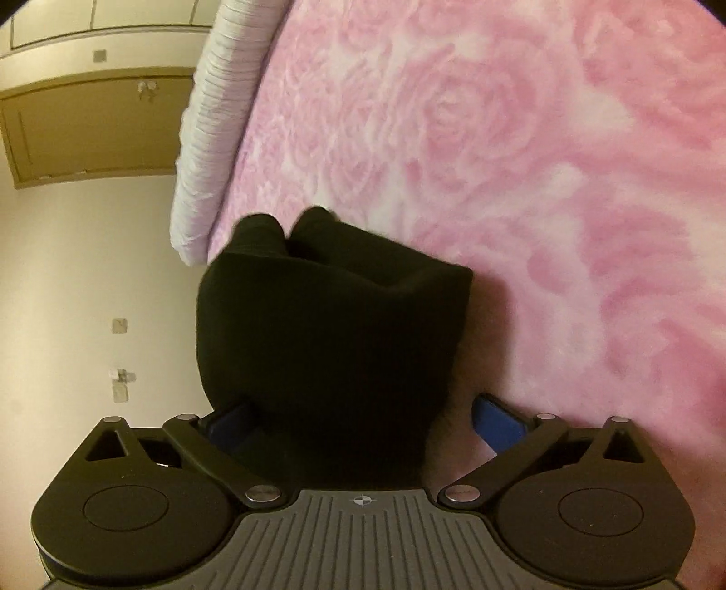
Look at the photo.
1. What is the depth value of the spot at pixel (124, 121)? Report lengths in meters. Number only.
1.465
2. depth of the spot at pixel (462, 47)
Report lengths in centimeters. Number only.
13.9
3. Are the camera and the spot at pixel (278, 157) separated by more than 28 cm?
Yep.
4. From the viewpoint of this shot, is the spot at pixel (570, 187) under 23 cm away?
Yep.
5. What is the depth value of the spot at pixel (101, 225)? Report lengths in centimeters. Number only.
154.7
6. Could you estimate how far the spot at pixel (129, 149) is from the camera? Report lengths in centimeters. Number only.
166.3
